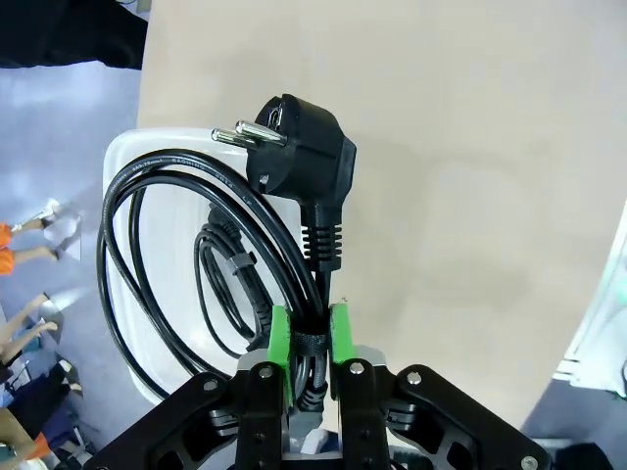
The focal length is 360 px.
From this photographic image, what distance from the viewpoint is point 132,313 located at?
0.367 m

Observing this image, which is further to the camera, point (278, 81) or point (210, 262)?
point (210, 262)

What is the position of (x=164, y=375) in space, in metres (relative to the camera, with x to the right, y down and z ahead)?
(-0.193, 0.175, 0.412)

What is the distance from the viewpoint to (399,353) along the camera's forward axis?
41.3 centimetres

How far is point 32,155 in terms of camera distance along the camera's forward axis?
1647mm

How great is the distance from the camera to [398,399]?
97 millimetres

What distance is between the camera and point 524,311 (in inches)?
14.06

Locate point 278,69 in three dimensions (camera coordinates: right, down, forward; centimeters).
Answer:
(-3.6, -18.0, 34.1)

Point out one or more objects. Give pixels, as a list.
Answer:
- heavy plug [293,146]
- coiled power cable [321,244]

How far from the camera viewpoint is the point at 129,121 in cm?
139.5

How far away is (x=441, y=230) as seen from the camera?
35.4cm

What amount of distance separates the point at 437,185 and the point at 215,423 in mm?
312

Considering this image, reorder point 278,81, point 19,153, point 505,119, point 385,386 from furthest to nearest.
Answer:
point 19,153
point 278,81
point 505,119
point 385,386

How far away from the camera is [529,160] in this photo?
1.008ft

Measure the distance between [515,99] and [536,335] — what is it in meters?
0.273

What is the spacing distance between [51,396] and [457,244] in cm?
313.0

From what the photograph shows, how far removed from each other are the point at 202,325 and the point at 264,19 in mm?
390

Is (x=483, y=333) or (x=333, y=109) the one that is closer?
(x=333, y=109)
